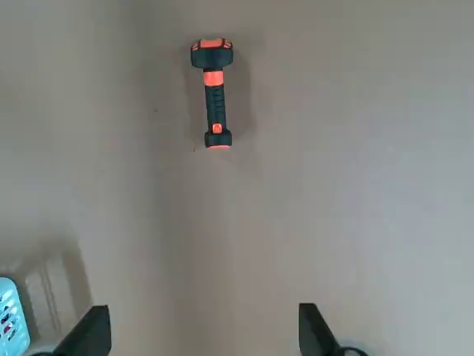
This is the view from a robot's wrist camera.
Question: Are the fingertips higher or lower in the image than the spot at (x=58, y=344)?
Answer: higher

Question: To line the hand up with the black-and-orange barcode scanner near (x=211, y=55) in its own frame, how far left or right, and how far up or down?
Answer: 0.013m to the left, then 0.227m up

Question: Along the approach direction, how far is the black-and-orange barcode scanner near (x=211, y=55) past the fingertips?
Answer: 0.369m

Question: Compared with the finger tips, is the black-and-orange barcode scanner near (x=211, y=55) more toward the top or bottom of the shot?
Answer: top

